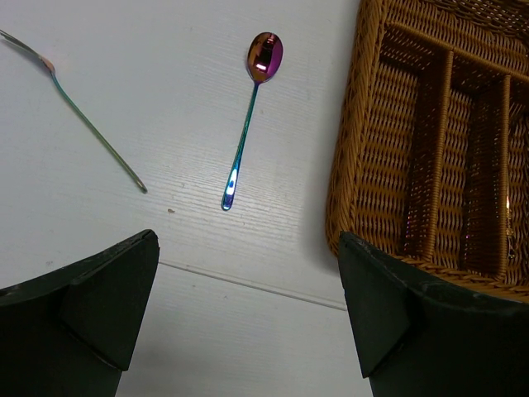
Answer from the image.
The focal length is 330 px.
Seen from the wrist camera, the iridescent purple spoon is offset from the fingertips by 1.2 cm right.
